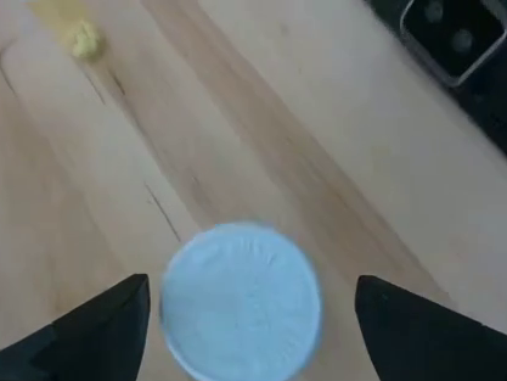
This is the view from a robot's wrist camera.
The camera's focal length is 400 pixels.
**How much should the end effector move right or left, up or down, and forward or back to get to the white cap at pixel 240,323?**
0.5 cm to the left, 0.1 cm down and 1.3 cm back

